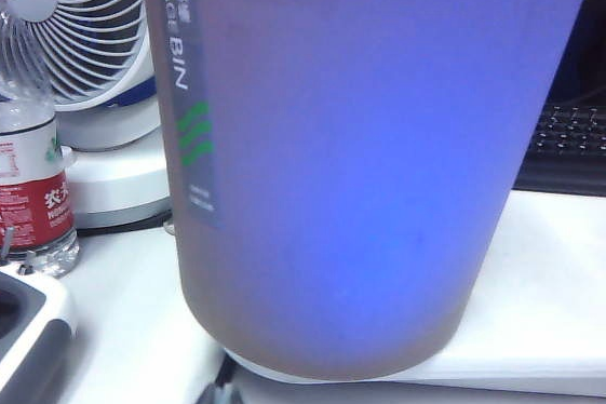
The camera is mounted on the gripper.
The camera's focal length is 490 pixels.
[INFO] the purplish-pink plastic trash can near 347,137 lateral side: right
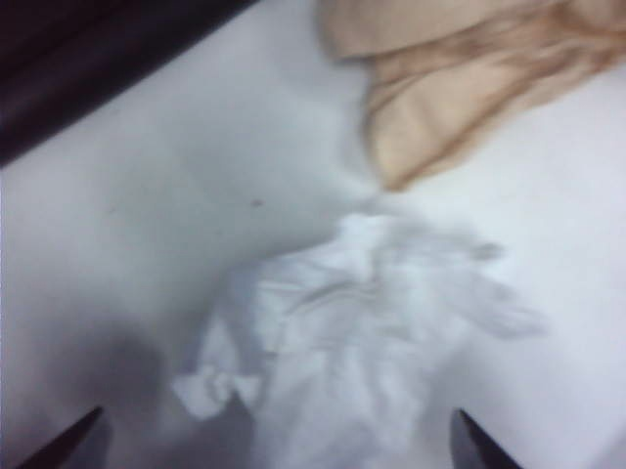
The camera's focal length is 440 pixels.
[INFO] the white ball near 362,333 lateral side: right
